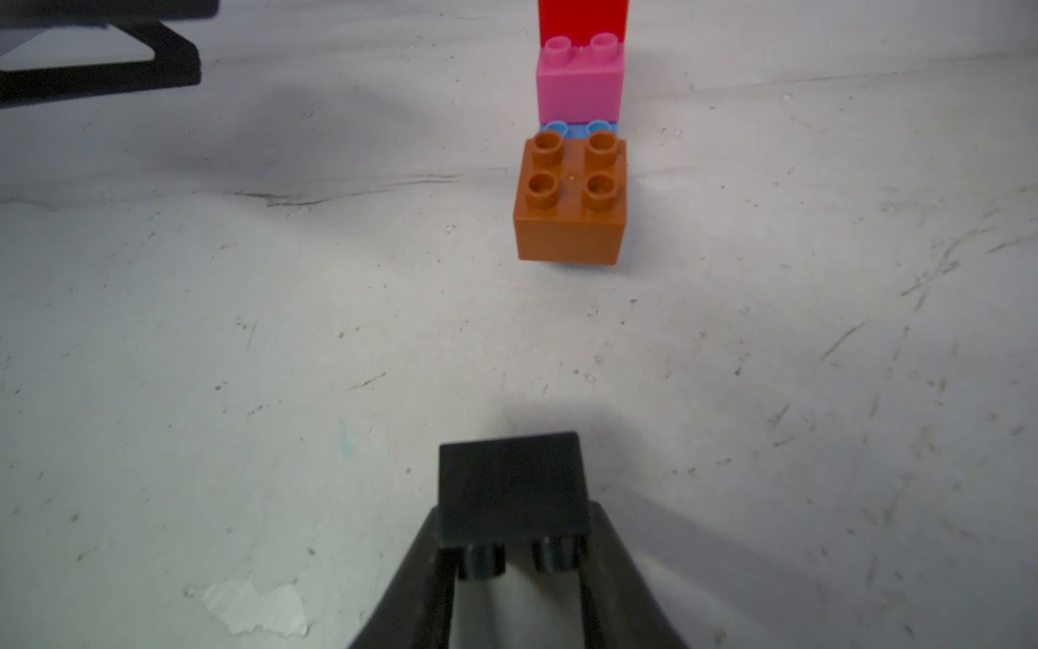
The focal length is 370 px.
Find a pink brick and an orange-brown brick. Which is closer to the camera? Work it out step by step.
Pink brick: pixel (578, 73), depth ≈ 13.0 cm
Orange-brown brick: pixel (571, 199), depth ≈ 10.4 cm
Comparison: 10.4 < 13.0
Closer: orange-brown brick
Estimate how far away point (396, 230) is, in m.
0.158
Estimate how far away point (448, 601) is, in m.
0.085
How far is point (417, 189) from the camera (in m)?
0.169
